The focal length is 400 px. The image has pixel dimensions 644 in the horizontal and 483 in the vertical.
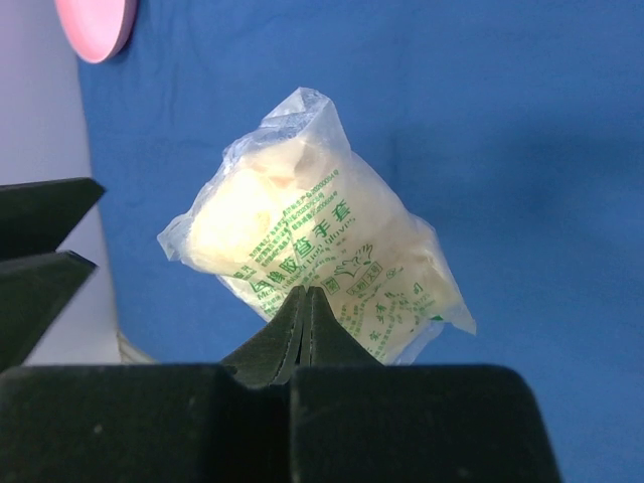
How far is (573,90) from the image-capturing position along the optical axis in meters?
0.211

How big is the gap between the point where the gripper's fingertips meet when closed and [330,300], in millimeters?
8

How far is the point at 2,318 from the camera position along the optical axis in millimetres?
140

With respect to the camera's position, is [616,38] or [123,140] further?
[123,140]

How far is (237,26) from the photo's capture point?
1.175 ft

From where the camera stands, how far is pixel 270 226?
14.0cm

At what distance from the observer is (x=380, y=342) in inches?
6.27

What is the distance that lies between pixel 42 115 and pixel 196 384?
2.457 feet

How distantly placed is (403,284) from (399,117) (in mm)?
166

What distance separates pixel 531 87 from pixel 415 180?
0.301 feet

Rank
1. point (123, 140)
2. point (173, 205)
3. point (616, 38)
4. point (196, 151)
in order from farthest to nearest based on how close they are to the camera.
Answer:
point (123, 140) > point (173, 205) > point (196, 151) > point (616, 38)

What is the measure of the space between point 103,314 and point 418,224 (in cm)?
75.3

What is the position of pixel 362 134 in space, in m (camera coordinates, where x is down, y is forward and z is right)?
(-0.083, 0.301, 0.029)

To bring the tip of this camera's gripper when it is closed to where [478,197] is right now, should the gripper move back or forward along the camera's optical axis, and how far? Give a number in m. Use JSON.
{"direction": "forward", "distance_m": 0.108}

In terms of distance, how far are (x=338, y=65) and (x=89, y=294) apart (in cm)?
64.1

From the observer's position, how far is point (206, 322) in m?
0.520

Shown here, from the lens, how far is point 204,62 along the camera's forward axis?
39.9 centimetres

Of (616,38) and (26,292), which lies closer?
(26,292)

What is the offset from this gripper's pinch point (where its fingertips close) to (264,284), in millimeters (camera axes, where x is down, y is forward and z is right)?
(-4, 1, -17)

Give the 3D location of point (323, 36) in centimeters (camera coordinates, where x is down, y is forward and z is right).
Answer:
(-16.0, 30.4, -0.1)

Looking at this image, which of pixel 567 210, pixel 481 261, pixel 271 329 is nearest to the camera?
pixel 271 329

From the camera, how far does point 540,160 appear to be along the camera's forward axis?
0.229m

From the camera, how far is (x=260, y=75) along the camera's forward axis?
355 millimetres

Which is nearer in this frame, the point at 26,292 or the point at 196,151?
the point at 26,292

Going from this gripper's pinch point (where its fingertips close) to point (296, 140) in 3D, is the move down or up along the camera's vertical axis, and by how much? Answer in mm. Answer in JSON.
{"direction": "up", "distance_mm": 55}

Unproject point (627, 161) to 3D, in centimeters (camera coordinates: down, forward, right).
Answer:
(-4.3, 20.3, 15.8)

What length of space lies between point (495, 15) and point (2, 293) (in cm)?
27.5
